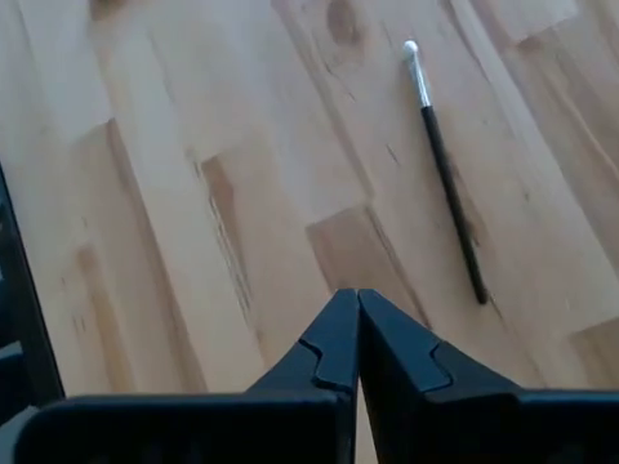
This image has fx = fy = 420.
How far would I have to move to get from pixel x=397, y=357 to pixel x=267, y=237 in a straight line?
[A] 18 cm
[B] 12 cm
A
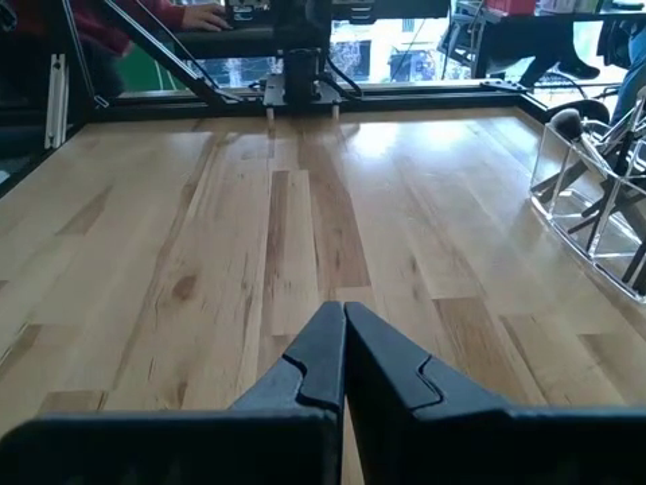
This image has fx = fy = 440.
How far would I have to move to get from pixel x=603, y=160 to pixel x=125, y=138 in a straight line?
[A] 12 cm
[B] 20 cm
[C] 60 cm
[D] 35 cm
C
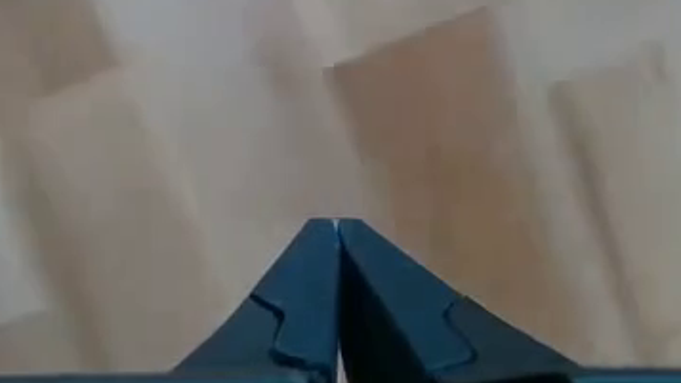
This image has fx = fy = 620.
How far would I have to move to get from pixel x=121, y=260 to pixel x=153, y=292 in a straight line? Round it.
1 cm
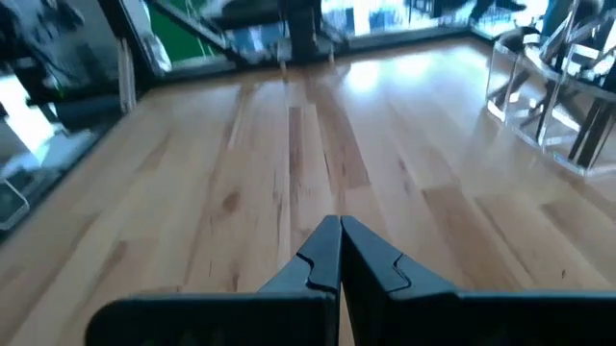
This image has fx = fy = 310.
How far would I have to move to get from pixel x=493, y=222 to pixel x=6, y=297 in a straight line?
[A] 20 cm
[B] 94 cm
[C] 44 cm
C
